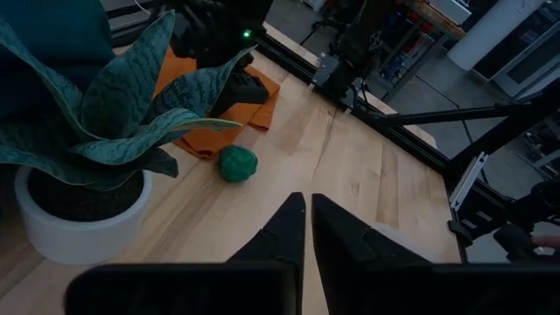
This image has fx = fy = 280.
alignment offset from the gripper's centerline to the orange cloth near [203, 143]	Left by 4.9 inches, then down by 2.3 inches.
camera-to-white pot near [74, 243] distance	8.8 inches.
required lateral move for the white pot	Left.
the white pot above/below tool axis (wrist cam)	Down by 3.2 inches.
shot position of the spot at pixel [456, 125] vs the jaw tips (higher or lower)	Higher.
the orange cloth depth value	16.0 inches.
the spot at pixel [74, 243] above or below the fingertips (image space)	Below.
